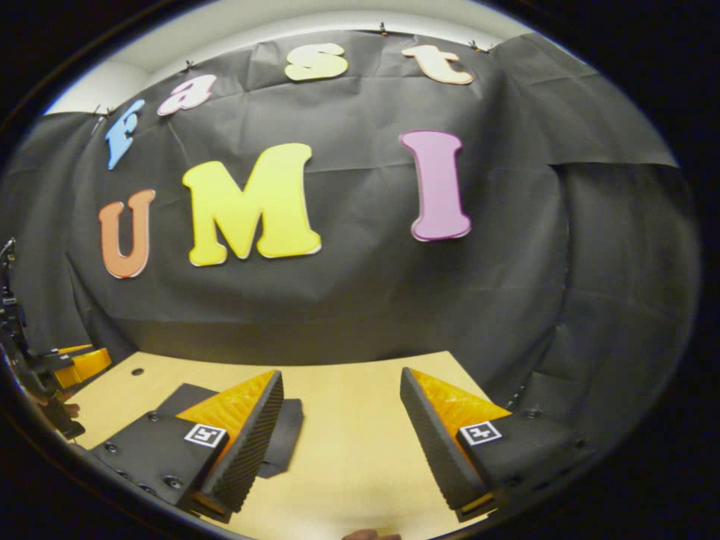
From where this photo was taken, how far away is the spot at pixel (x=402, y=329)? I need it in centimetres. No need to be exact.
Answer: Roughly 67 cm from the viewpoint.
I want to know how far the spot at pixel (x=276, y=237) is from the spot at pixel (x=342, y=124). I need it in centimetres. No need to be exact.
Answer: I get 39 cm.
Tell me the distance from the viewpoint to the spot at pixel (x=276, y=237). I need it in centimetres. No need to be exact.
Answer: It's roughly 56 cm from the lens.
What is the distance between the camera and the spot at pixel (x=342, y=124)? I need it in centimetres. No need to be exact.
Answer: The camera is 53 cm from the spot at pixel (x=342, y=124).
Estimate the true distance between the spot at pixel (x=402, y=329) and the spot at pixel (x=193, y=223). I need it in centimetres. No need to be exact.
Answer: ~68 cm
